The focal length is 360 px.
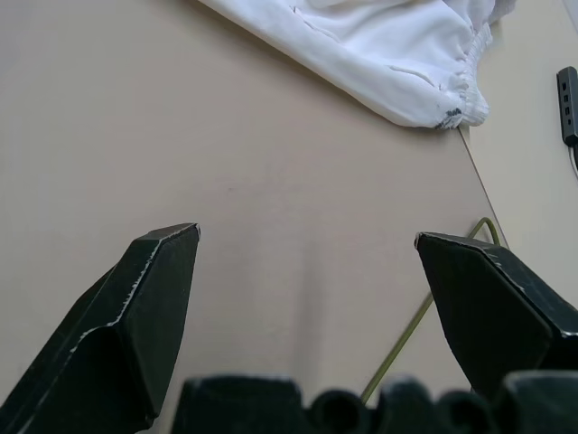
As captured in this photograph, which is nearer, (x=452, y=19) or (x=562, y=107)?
(x=452, y=19)

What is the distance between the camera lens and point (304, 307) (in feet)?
0.637

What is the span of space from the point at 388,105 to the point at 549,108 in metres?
0.352

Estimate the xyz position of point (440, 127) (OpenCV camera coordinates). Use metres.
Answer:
(0.127, -0.071, 0.287)

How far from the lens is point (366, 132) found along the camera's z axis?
0.264 metres

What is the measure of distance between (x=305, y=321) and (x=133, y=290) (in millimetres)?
143

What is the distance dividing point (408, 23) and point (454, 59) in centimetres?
5.7

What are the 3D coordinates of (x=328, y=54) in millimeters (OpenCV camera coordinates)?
(30, -106, 235)

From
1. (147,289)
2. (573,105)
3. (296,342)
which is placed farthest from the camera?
(573,105)

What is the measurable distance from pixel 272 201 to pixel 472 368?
0.144m

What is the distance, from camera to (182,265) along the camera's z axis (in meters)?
0.086

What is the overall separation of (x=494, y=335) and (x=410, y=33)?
27.9cm

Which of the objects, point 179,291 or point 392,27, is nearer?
point 179,291

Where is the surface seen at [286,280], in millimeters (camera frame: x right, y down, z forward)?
(2, 36, 193)

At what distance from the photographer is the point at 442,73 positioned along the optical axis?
0.292 metres

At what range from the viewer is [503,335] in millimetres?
67

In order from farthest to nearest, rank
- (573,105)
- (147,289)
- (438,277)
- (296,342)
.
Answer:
(573,105)
(296,342)
(438,277)
(147,289)

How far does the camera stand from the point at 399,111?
26.9 centimetres

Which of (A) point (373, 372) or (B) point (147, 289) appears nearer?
(B) point (147, 289)

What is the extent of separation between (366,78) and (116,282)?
0.764 feet

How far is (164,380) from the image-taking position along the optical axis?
71 millimetres

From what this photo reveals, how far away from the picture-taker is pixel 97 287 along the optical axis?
63 millimetres

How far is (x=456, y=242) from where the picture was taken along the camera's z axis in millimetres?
81
